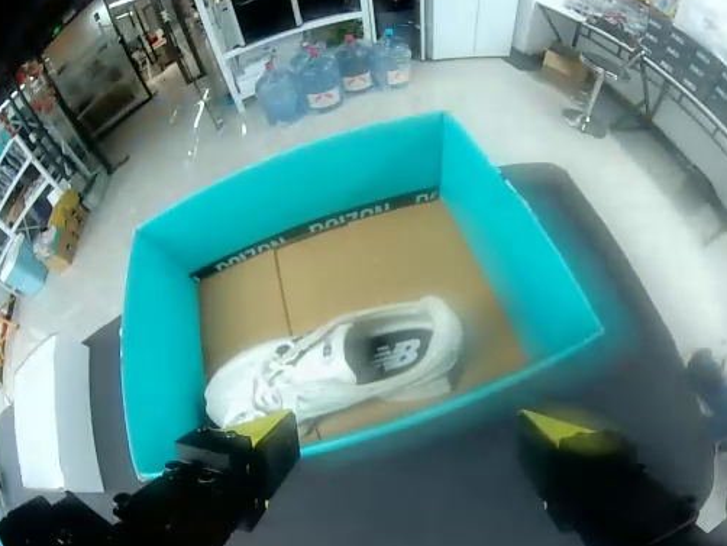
What's the white sneaker's width? Tell me briefly.
=> 2.9 in, roughly.
